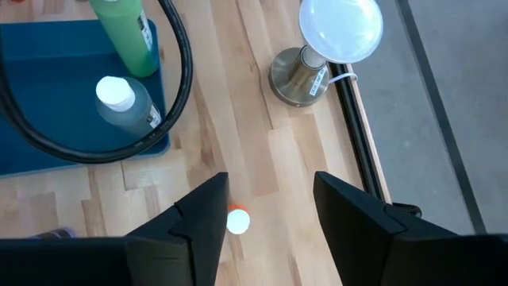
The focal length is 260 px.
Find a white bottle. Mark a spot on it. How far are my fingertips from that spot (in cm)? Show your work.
Where the fingertips would meet: at (277, 185), depth ≈ 10.9 cm
White bottle: at (128, 110), depth ≈ 23.8 cm
Forward = object depth − fingertip depth = 23.8 − 10.9 = 12.9 cm
Right of the fingertips ≈ -12.5 cm
Down from the fingertips ≈ -4.8 cm
Total distance = √(forward² + right² + down²) = √(12.9² + (-12.5)² + (-4.8)²) = 18.6 cm
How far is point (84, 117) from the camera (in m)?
0.369
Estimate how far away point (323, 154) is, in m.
0.424
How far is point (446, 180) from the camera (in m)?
1.451
